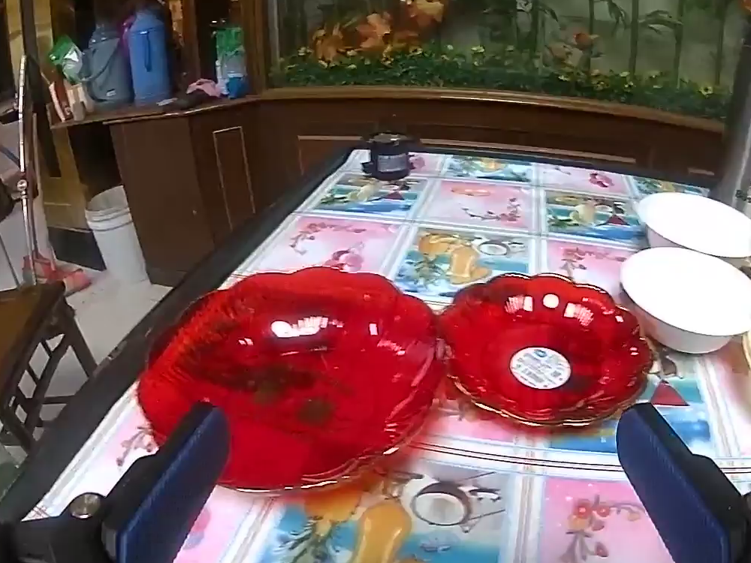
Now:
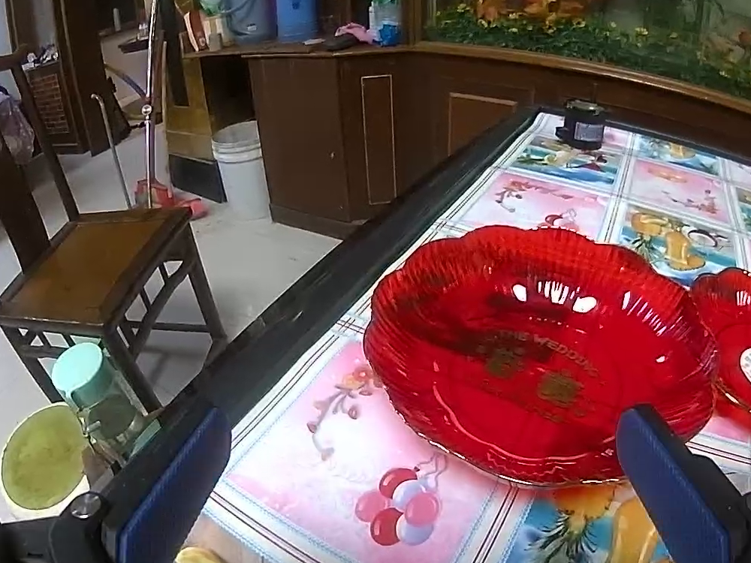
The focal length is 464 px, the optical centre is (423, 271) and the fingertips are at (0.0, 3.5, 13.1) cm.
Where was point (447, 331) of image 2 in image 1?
[222, 371]
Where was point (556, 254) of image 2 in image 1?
[315, 290]
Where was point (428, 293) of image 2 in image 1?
[200, 341]
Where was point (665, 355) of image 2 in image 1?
[409, 369]
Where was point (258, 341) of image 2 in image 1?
[84, 398]
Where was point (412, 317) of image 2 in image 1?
[189, 363]
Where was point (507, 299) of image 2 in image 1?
[272, 337]
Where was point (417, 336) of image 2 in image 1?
[193, 379]
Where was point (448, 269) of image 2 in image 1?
[217, 319]
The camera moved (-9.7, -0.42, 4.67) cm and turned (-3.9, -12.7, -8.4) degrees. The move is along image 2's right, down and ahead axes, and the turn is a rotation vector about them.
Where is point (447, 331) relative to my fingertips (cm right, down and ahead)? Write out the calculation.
In image 1: (222, 371)
Lens distortion: too large to triangulate
Estimated depth ≈ 29.4 cm
Right of the camera = (x − centre x) × depth / focal length = (447 − 423) × 29.4 / 464 = 1.5 cm
Down from the camera = (y − centre y) × depth / focal length = (331 − 271) × 29.4 / 464 = 3.8 cm
Offset = (right, down, depth) − fingertips = (1.5, 3.8, 29.4) − (0.0, 3.5, 13.1) = (1.5, 0.3, 16.3) cm
Between the fingers? no
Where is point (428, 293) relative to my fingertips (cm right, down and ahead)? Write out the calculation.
In image 1: (200, 341)
Lens distortion: too large to triangulate
Estimated depth ≈ 30.2 cm
Right of the camera = (x − centre x) × depth / focal length = (428 − 423) × 30.2 / 464 = 0.3 cm
Down from the camera = (y − centre y) × depth / focal length = (293 − 271) × 30.2 / 464 = 1.4 cm
Offset = (right, down, depth) − fingertips = (0.3, 1.4, 30.2) − (0.0, 3.5, 13.1) = (0.3, -2.1, 17.1) cm
Between the fingers? no
